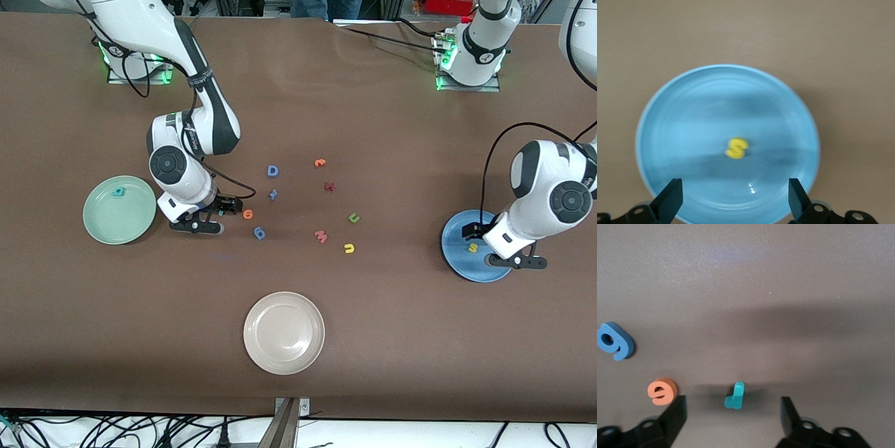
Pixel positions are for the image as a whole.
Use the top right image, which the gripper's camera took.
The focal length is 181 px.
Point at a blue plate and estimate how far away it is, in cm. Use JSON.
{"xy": [689, 121], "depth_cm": 20.5}
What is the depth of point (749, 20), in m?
0.19
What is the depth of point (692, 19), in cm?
19.0
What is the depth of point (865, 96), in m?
0.20
